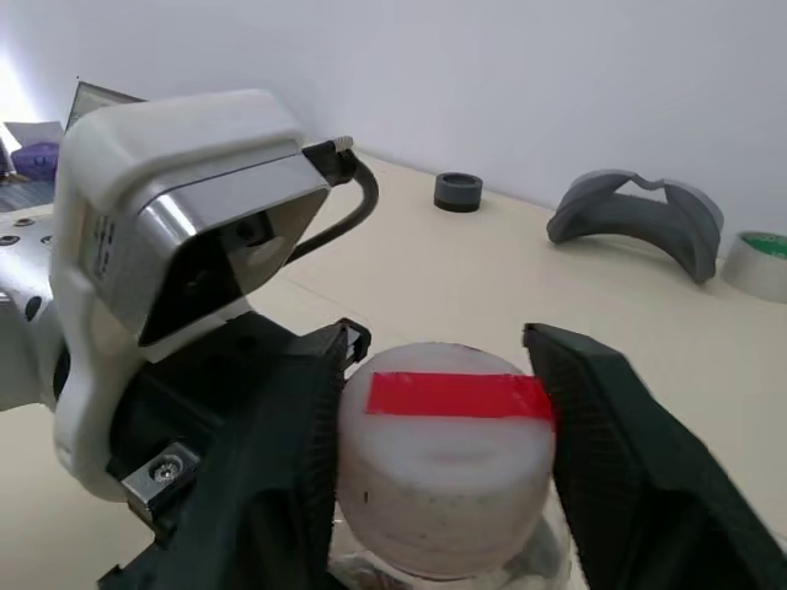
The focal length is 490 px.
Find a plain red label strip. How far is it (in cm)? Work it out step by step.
Location: (400, 393)
Edge pixels: (371, 391), (549, 398)
Size in pixels = sqrt((549 - 371)^2 + (398 - 391)^2) = 178 px
Actual size: about 3.1 cm
Distance = focal length * actual size / size in pixels = 490 * 3.1 / 178 = 8.5 cm
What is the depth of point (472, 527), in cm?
7.2
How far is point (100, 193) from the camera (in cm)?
8.0
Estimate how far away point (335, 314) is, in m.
0.420
